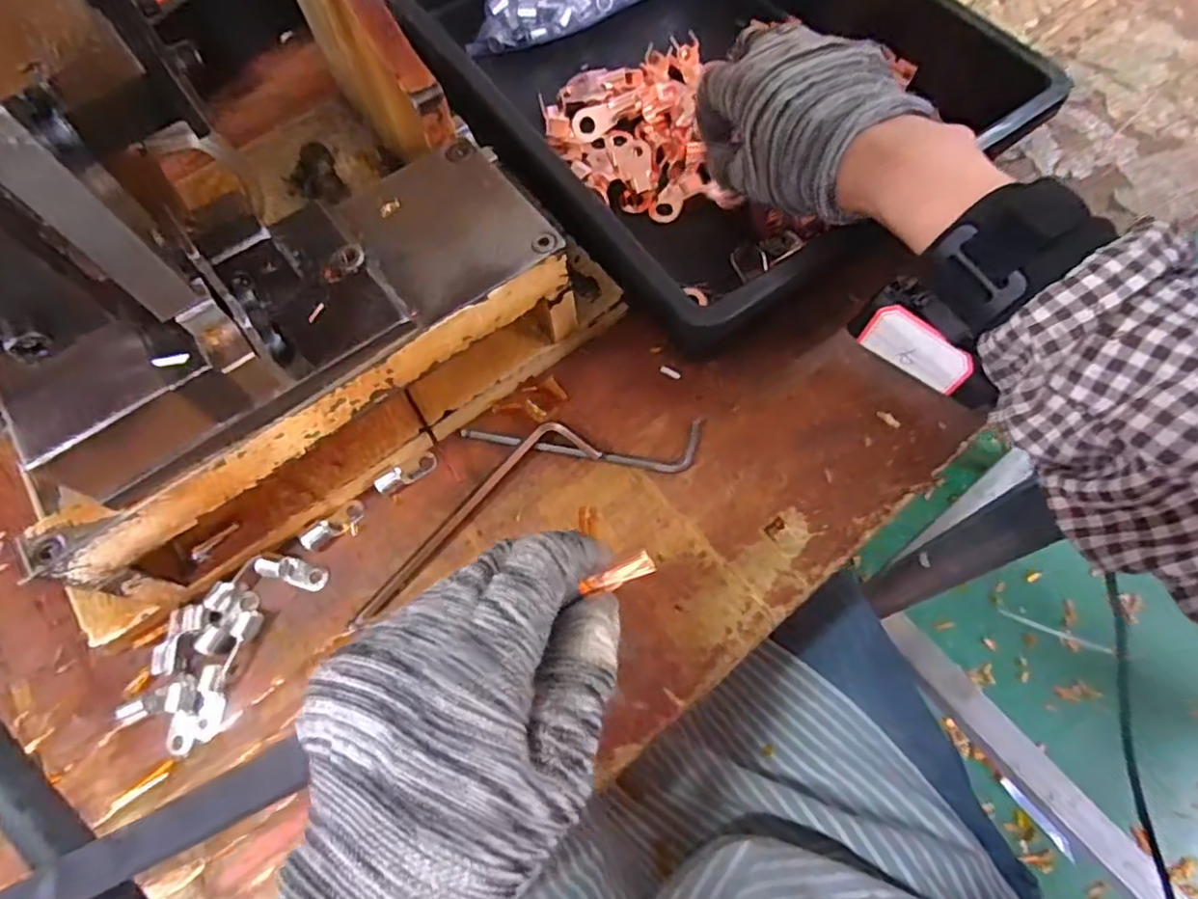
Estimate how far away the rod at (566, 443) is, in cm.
33.2
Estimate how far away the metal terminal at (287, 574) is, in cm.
31.3
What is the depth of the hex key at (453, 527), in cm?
31.6
